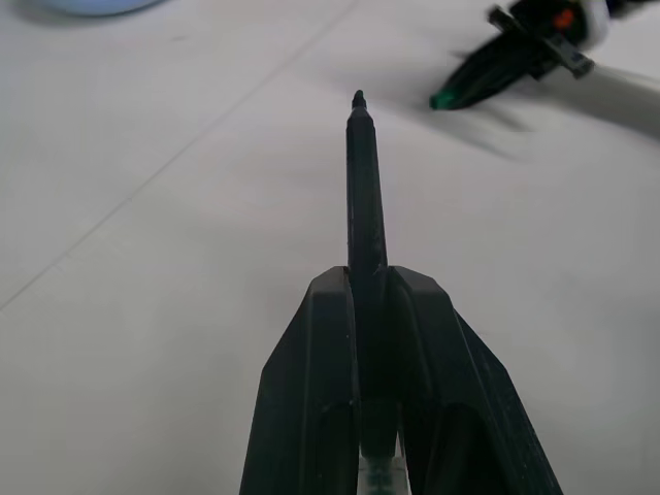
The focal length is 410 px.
does the point at <324, 348> sit closer to the lens than the marker at <363, 197> does
Write 1 for yes and 0 for no.
1
Camera-wise, the point at <127, 231> or the point at <466, 353>, which is closer? Answer in a sentence.
It's the point at <466, 353>.
Relative to the camera, is the point at <177, 172> nearer than the point at <435, 438>? Write 1 for yes and 0 for no.
0
In this picture, how far from the camera is the point at <501, 75>? Answer in a sentence.
It's roughly 29.1 cm from the lens.
Determine whether the point at <381, 377> is located at a distance greater than 20 cm from the camera. Write 1 for yes and 0 for no.
0
Calculate the distance from the marker at <363, 197> to the point at <127, 231>. Tell me briefly.
Around 22.0 cm, point to point.
